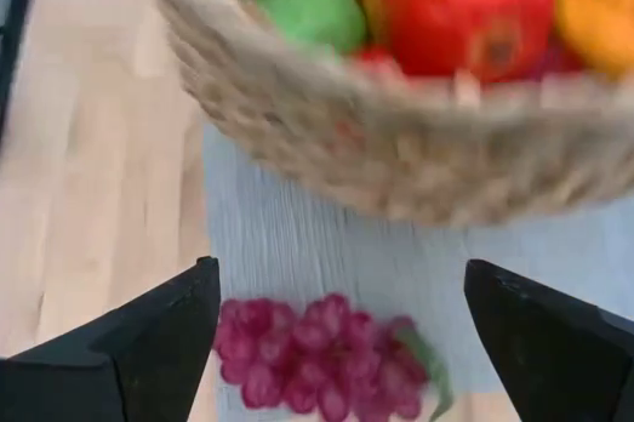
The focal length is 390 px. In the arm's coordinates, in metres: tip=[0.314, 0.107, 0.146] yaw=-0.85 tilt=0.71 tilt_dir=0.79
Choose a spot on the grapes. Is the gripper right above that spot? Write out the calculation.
Grapes: pixel (320, 347)
Spot straight below the gripper: (344, 311)
Offset right in the picture: about -0.014 m
Offset up in the picture: about -0.020 m
Picture right, in the arm's axes = (cos(yaw), sin(yaw)) = (cos(-0.85), sin(-0.85)) = (0.660, -0.751)
Picture up, in the arm's axes = (-sin(yaw), cos(yaw)) = (0.751, 0.660)
Move = offset right * picture right + offset up * picture up = -0.014 * (0.660, -0.751) + (-0.020) * (0.751, 0.660) = (-0.024, -0.003) m
Target = tip + move = (0.314, 0.107) + (-0.024, -0.003) = (0.290, 0.104) m
Distance to move = sqrt((-0.024)^2 + (-0.003)^2) = 0.024 m
Lined up (within 0.02 m)? 0.024 >= 0.02, so no
